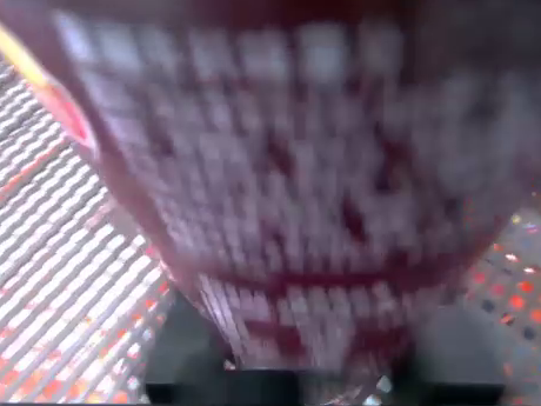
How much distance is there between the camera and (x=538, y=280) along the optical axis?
20.3 cm

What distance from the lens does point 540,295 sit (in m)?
0.200

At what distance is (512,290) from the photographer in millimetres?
203

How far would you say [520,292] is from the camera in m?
0.202
